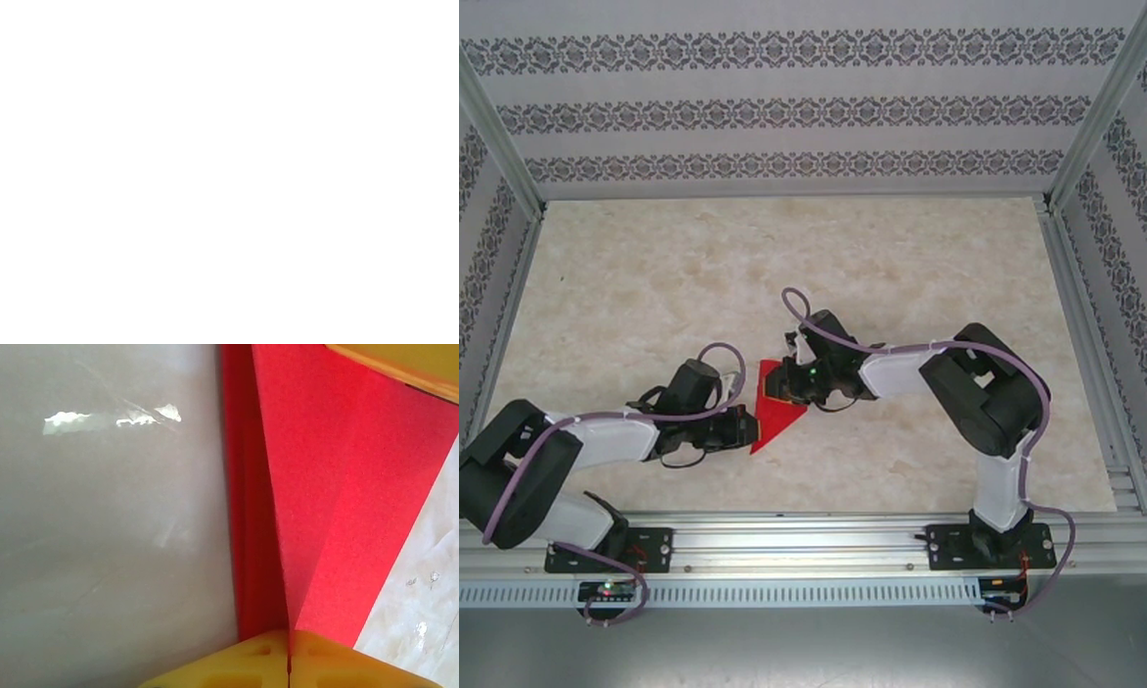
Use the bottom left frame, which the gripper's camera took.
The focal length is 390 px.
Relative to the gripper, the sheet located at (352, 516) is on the right.
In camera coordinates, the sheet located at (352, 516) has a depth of 10.5 cm.
